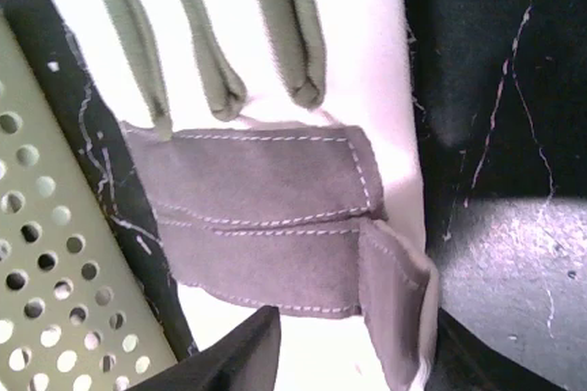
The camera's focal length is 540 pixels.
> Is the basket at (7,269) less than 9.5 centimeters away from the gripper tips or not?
No.
